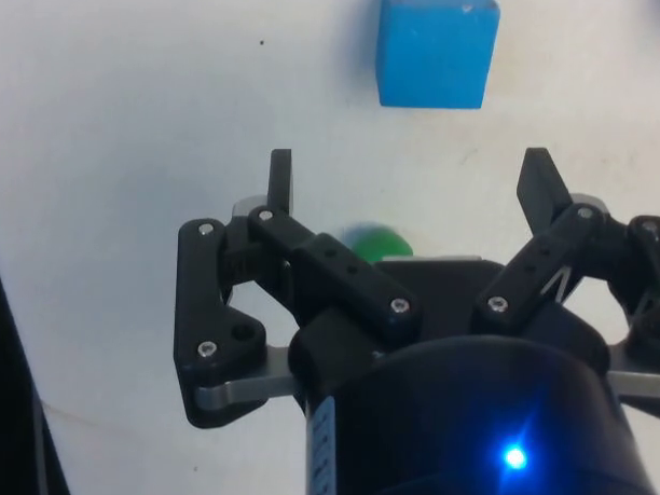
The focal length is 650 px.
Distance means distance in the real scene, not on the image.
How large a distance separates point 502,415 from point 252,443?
50.7 cm

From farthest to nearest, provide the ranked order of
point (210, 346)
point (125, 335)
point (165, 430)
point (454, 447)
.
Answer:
point (165, 430) → point (125, 335) → point (210, 346) → point (454, 447)

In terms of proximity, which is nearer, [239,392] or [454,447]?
[454,447]

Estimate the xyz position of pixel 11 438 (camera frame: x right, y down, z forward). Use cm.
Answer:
(-27.5, 16.5, 56.9)

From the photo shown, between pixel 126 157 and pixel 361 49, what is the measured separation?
15.7 centimetres

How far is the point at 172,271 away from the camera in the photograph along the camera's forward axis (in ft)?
1.498

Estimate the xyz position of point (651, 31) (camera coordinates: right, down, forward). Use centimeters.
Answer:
(17.1, -11.4, 35.2)

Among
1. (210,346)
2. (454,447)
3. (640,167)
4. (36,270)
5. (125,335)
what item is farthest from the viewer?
(125,335)

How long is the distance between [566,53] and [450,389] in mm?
301

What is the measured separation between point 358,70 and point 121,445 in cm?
40.2

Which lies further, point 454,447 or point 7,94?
point 7,94

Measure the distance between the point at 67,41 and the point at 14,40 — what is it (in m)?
0.029

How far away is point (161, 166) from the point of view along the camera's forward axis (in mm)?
404

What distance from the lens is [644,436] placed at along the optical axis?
56.9 cm

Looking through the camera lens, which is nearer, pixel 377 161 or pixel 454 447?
pixel 454 447

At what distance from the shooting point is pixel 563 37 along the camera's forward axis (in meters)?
0.354

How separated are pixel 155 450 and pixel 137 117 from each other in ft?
1.081

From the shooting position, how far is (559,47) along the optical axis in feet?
1.173

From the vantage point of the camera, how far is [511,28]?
0.351 meters

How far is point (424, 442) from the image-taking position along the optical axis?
0.336ft

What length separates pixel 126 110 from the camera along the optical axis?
1.253ft

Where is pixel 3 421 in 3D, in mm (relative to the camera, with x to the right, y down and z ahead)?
(-274, 146, 554)

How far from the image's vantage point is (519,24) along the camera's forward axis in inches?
13.78
